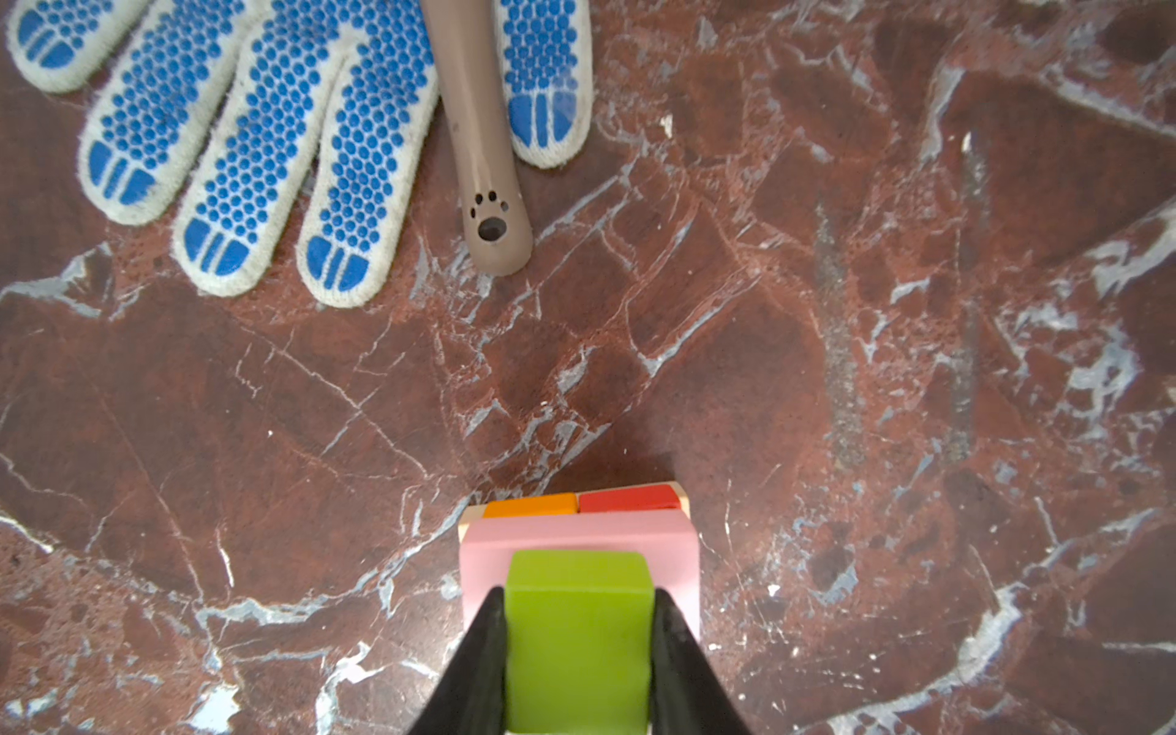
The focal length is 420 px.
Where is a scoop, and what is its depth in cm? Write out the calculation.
Pixel: (484, 160)
Endpoints: (451, 139), (509, 129)
Size in the image = √((509 - 451)² + (139 - 129)²) = 59 px
Actual size ≈ 1.8 cm
Depth = focal length · actual size / size in the image = 420 · 1.8 / 59 = 12.8 cm
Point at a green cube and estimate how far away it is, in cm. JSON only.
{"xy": [577, 650], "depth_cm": 8.1}
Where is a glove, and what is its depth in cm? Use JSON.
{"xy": [255, 127], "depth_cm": 13.0}
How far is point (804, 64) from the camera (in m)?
0.137
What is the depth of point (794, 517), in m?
0.151
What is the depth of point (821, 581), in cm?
15.4
